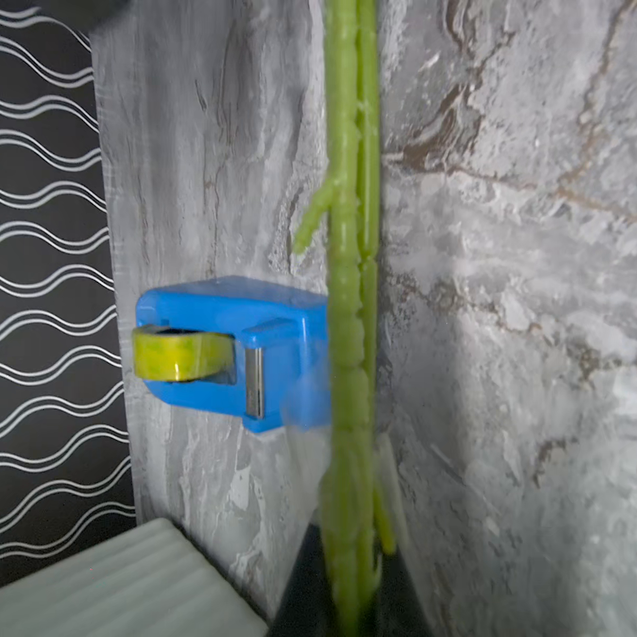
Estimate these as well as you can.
Query: How wide does the yellowish tape roll at (x=174, y=354) measure, in metres? Round it. Answer in JSON.
Result: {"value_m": 0.02}
Query: Could you tell me how long the yellowish tape roll at (x=174, y=354) is in the real world, in metres? Round it. Answer in JSON.
Result: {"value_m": 0.04}
Query: Depth estimate for the yellowish tape roll at (x=174, y=354), please. Measure in metres. Round it. Answer in JSON.
Result: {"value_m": 0.14}
